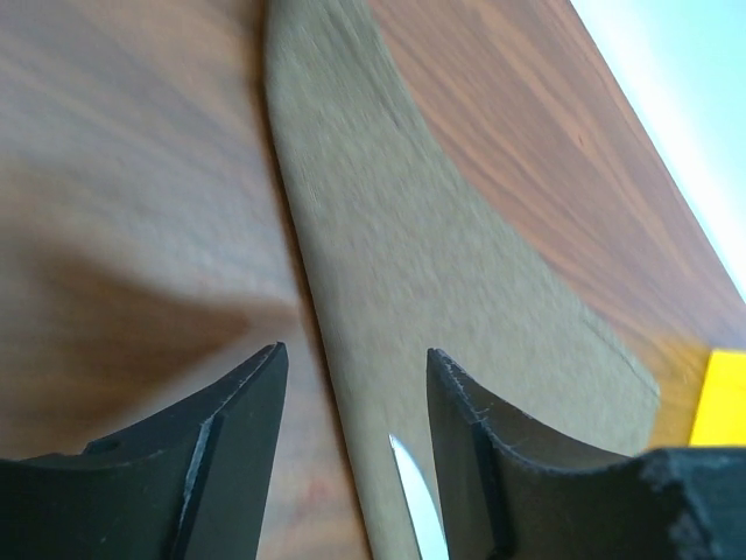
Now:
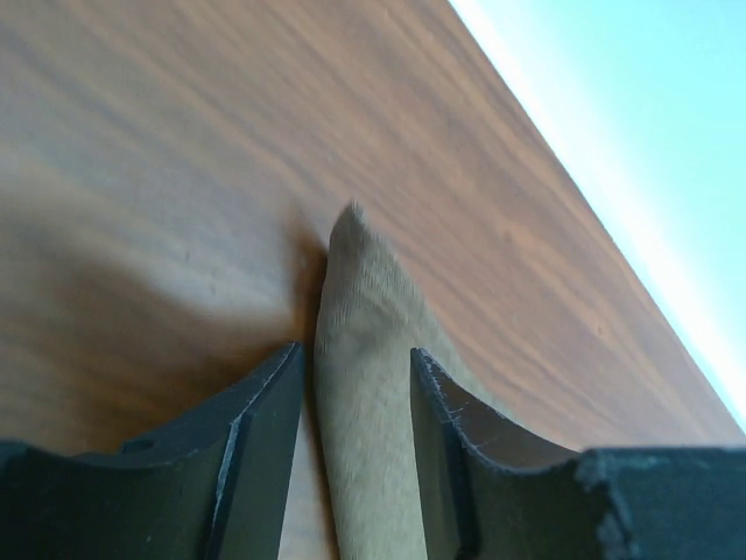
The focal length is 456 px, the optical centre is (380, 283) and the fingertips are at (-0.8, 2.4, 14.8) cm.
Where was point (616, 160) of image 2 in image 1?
out of view
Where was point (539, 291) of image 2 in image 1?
[512, 82]
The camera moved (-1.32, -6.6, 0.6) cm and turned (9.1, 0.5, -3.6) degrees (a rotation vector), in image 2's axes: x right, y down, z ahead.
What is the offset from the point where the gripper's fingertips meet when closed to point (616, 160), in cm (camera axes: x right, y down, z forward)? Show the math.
Same point in image 1: out of view, so can't triangulate
Depth ≈ 27.0 cm
Right of the camera ≈ 14.1 cm
Down from the camera ≈ -7.4 cm
Offset = (right, down, depth) − fingertips = (14.1, -7.4, 27.0) − (-0.8, 2.4, 14.8) = (14.9, -9.8, 12.2) cm
Between the fingers? no
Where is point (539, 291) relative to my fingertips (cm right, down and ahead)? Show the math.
Same point in image 1: (512, 82)
Lens distortion: small
Corrected for the turn = (512, 82) rotated by (-9.1, -0.5, 3.6) degrees = (510, 172)
Disparity in y = 172 − 291 = -119 px
Pixels from centre = 172 − 283 = -111 px
Depth = (focal length × move down − pixels from centre × move ahead) ÷ disparity = (456 × (-6.6) − (-111) × 0.6) ÷ (-119) = (-3009.6 − (-66.6)) ÷ (-119) = -2943 ÷ (-119) = 24.7 cm
Right of the camera = (x − centre x) × depth ÷ focal length = (539 − 380) × 24.7 ÷ 456 = 8.6 cm
Down from the camera = (y − centre y) × depth ÷ focal length = (291 − 283) × 24.7 ÷ 456 = 0.4 cm
Offset = (right, down, depth) − fingertips = (8.6, 0.4, 24.7) − (-0.8, 2.4, 14.8) = (9.4, -2.0, 9.9) cm
Between the fingers? no
